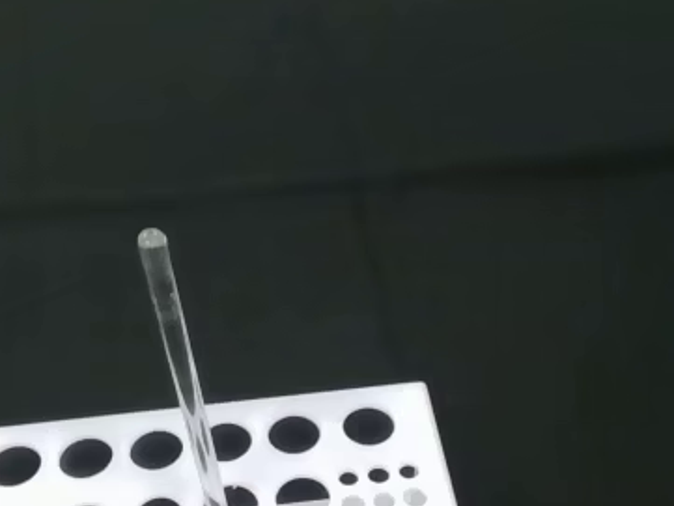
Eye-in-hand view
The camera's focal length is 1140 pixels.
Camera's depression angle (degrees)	43
